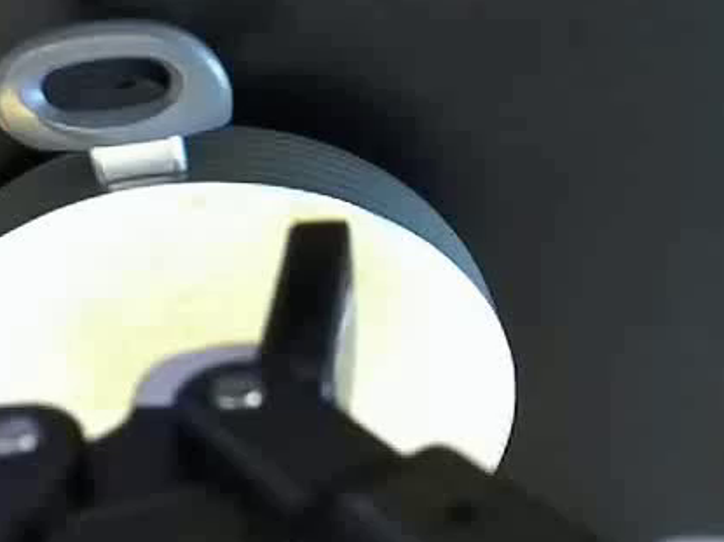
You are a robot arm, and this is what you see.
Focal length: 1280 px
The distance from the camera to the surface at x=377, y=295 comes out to five hundred sixty-nine millimetres.
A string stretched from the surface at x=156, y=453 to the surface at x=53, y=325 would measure five hundred three millimetres.
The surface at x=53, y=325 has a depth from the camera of six hundred five millimetres.
